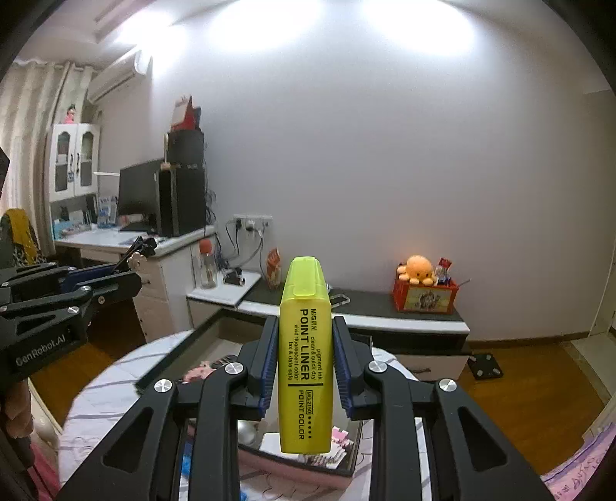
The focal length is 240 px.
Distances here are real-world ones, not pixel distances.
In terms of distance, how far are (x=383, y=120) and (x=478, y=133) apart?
1.959 ft

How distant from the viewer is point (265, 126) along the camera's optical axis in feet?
3.825

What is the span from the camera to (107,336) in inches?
50.88

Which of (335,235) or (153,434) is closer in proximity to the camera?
(153,434)

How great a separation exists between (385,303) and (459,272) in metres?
0.526

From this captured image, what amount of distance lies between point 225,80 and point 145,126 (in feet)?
2.412

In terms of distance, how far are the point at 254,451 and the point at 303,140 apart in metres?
1.299

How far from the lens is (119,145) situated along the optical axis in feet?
4.463

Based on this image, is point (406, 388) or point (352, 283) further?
point (352, 283)

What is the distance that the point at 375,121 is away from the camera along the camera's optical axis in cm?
105.6

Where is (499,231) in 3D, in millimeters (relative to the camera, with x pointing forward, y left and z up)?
(1076, -1200, 198)

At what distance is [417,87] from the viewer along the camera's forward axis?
0.935 m

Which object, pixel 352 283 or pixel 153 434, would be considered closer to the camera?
pixel 153 434

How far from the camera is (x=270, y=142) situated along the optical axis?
1189mm

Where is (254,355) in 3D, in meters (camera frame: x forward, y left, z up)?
(0.087, 0.019, -0.036)

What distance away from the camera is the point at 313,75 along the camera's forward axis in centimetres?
102.3

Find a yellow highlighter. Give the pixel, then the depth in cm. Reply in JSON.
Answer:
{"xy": [306, 370], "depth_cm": 9.2}

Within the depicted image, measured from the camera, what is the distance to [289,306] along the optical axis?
0.353 feet
